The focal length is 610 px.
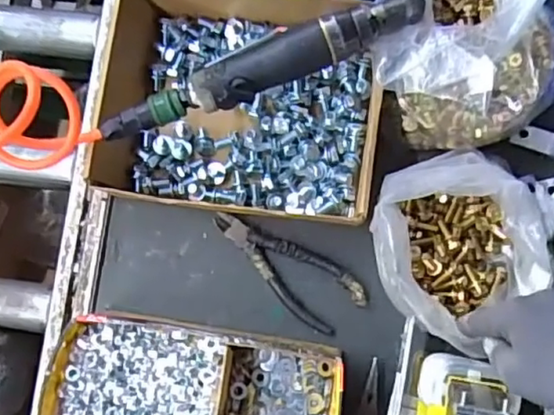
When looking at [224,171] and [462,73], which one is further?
[224,171]

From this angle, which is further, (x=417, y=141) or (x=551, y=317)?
(x=417, y=141)

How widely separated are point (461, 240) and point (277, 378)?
0.206 metres

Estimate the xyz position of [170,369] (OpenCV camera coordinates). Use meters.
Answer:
(-0.093, 0.142, 0.532)

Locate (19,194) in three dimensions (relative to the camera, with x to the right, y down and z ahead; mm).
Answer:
(-438, -22, 1039)

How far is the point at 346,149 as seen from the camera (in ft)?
1.888

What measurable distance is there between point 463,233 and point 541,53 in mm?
165

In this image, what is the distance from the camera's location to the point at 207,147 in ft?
1.941

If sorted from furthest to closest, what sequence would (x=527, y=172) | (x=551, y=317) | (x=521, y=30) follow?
(x=527, y=172) → (x=521, y=30) → (x=551, y=317)

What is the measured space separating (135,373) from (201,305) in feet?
0.294

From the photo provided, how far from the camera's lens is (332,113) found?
22.65 inches

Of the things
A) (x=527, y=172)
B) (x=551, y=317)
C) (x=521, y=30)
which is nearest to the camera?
(x=551, y=317)

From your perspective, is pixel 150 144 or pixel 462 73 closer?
pixel 462 73

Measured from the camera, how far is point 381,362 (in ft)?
1.842

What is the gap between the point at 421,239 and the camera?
55.5 centimetres

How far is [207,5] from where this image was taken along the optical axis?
0.573 metres

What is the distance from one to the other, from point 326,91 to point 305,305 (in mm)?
205

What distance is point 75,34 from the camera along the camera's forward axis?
0.651m

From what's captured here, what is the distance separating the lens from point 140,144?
591mm

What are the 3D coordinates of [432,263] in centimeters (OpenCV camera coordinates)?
(14.1, 5.1, 55.6)

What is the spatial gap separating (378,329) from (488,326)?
120 millimetres

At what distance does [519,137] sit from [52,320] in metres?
0.483

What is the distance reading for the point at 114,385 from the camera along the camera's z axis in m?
0.534
